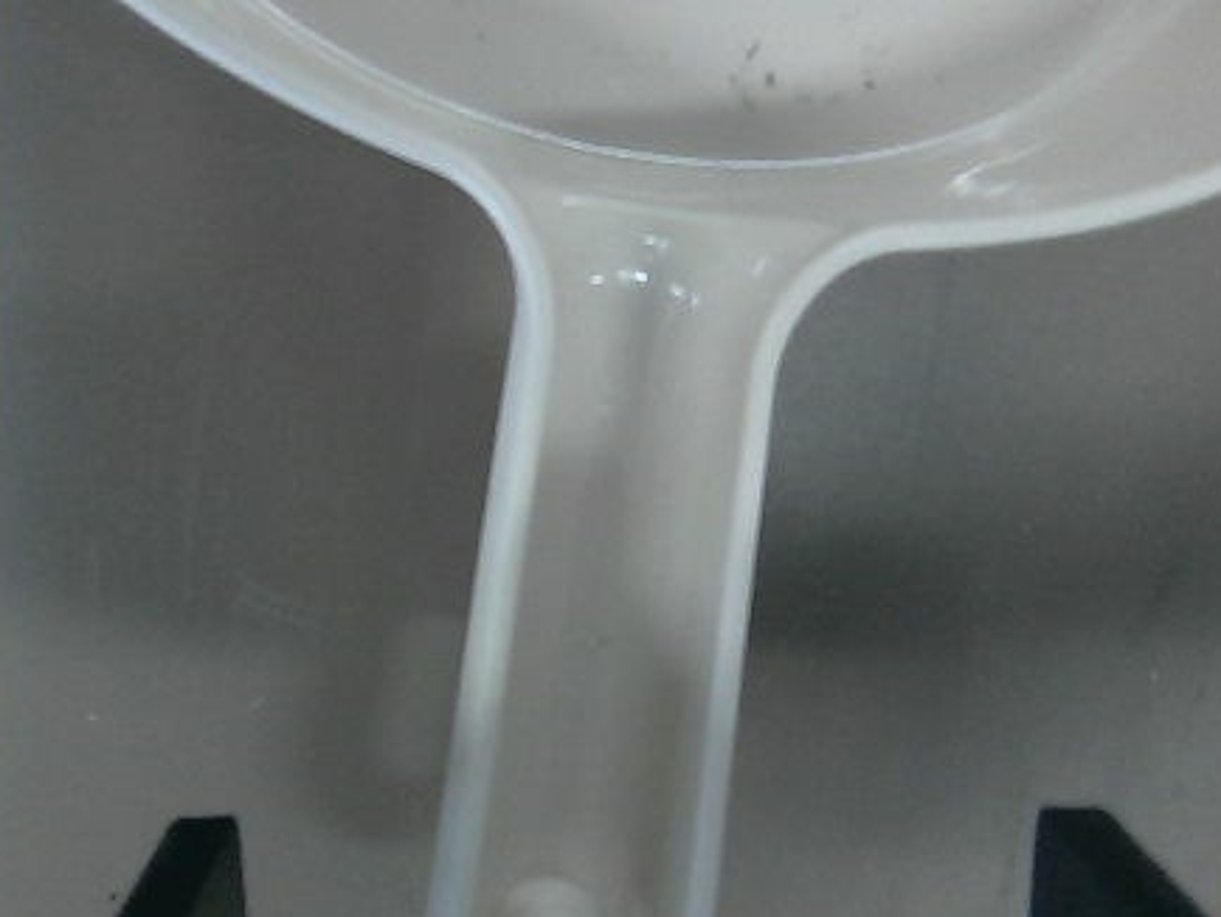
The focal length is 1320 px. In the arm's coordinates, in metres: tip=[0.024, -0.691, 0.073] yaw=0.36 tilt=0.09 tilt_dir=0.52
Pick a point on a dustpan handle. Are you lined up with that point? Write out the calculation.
Dustpan handle: at (603, 690)
Where the gripper would land: (634, 833)
Error right in the image: about -0.004 m
Error up in the image: about 0.020 m
Image right, in the arm's axes = (cos(yaw), sin(yaw)) = (cos(0.36), sin(0.36)) = (0.936, 0.352)
Image up, in the arm's axes = (-sin(yaw), cos(yaw)) = (-0.352, 0.936)
Move = error right * image right + error up * image up = -0.004 * (0.936, 0.352) + 0.020 * (-0.352, 0.936) = (-0.011, 0.017) m
Target = tip + move = (0.024, -0.691) + (-0.011, 0.017) = (0.013, -0.674) m
Distance to move = sqrt((-0.011)^2 + 0.017^2) = 0.02025 m
Lined up (within 0.02 m)? 0.02025 >= 0.02, so no
